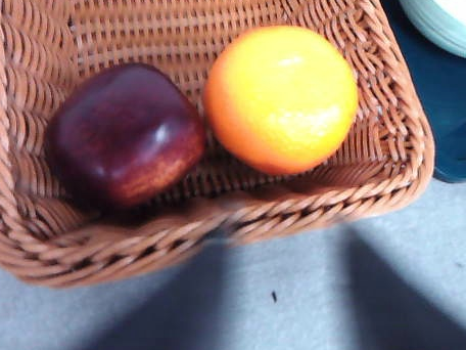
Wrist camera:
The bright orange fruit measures 73 mm across.
